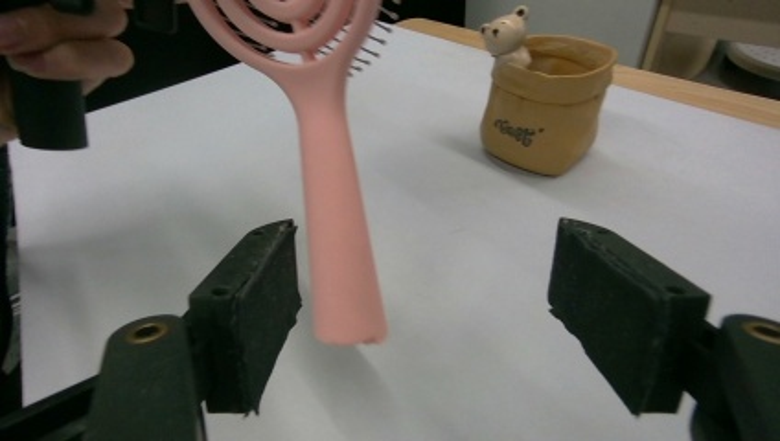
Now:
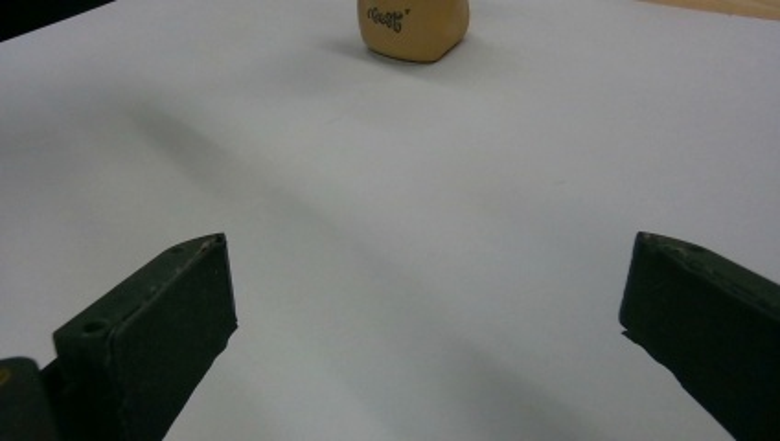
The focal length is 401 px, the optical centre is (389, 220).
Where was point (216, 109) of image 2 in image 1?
hidden
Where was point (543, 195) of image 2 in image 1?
hidden
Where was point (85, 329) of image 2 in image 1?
on the gripper
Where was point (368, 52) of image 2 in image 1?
[486, 154]
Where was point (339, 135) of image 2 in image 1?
[466, 249]
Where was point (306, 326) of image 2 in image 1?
out of view
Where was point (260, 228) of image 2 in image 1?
[393, 349]
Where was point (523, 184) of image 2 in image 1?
hidden
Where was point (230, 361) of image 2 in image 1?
out of view
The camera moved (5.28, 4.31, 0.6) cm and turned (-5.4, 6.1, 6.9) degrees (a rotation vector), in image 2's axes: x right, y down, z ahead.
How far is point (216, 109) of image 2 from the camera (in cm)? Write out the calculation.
Match in image 1: hidden, so can't triangulate
Depth ≈ 29.2 cm
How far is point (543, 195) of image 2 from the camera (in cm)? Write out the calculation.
Match in image 1: hidden, so can't triangulate
Depth ≈ 19.3 cm
